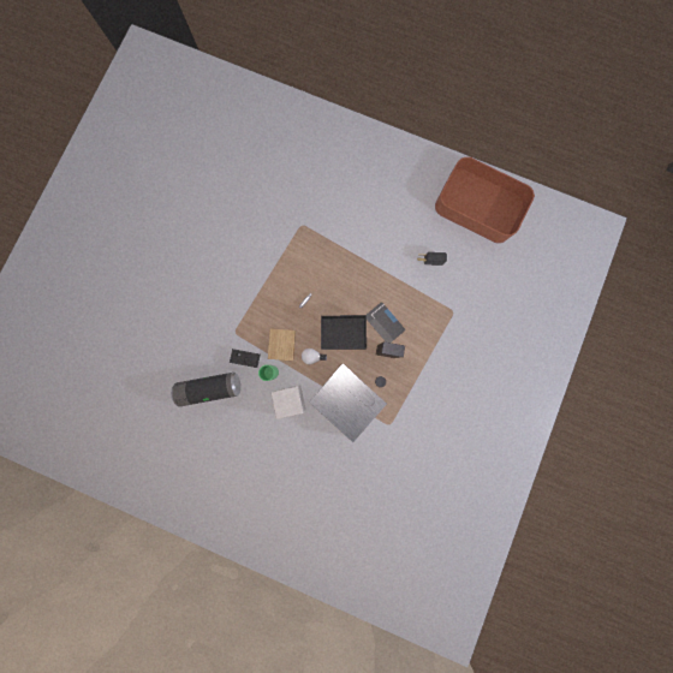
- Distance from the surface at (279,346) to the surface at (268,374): 7 centimetres
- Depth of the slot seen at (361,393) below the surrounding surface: 2 centimetres
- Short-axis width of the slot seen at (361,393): 3 centimetres
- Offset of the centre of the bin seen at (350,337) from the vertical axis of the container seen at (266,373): 18 centimetres
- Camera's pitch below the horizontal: 85°
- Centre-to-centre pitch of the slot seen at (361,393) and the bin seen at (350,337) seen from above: 13 centimetres
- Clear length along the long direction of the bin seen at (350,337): 10 centimetres
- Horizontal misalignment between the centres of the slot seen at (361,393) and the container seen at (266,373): 20 centimetres
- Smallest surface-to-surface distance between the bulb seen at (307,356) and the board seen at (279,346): 2 centimetres
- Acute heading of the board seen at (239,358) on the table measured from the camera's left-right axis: 11°
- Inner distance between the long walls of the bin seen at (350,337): 7 centimetres
